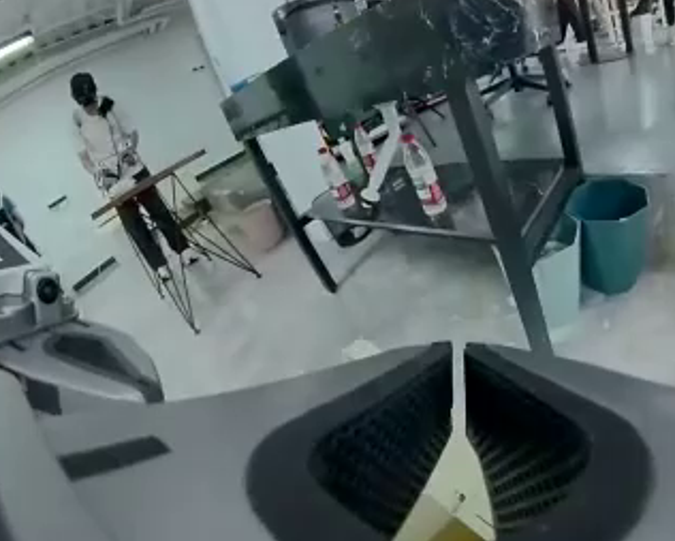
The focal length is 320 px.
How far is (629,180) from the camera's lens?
2.050 ft

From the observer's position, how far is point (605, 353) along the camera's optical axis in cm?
64.4

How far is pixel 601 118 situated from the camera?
94.2cm

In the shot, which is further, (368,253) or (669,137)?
(368,253)

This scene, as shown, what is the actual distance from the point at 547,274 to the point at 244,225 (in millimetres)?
2024

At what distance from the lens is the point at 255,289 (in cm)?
191.7

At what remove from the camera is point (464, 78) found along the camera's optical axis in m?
0.363

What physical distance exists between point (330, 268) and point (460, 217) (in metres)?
0.995

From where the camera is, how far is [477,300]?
3.408 ft

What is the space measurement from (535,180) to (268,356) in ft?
3.901

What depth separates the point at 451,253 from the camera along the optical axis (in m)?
1.313

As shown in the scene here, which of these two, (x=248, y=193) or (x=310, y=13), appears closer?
(x=310, y=13)

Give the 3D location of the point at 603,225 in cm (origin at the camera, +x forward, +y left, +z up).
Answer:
(59.0, -62.0, 7.9)

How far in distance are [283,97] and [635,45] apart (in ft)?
11.719

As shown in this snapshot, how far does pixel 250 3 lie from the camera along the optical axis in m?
1.368

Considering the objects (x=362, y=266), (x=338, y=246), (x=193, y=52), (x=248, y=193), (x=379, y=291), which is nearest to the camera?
(x=379, y=291)

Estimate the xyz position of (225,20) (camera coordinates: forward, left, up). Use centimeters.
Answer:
(134.0, 64.0, 114.9)

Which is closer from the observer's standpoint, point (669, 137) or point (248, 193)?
point (669, 137)

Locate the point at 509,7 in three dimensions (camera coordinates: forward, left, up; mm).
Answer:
(379, -268, 449)

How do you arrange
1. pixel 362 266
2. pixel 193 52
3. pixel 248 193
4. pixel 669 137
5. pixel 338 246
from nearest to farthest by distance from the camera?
pixel 669 137, pixel 362 266, pixel 338 246, pixel 248 193, pixel 193 52

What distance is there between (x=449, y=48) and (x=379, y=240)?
1366 millimetres

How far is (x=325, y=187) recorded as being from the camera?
1910 millimetres

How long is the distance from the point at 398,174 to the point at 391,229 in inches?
15.72
